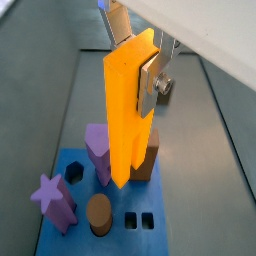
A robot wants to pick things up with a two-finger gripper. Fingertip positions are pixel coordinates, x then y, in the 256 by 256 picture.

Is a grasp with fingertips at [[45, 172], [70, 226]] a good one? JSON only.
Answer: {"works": true}

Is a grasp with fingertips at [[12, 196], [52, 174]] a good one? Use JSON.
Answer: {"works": false, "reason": "slips"}

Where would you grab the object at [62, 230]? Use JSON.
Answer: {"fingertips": [[36, 221], [71, 179]]}

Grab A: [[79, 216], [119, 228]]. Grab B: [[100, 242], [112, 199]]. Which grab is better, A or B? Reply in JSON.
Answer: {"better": "B", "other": "blocked"}

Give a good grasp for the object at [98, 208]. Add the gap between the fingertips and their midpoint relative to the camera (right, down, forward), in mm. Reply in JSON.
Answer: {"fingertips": [[93, 243], [106, 193]], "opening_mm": 68, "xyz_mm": [-44, 118, 279]}

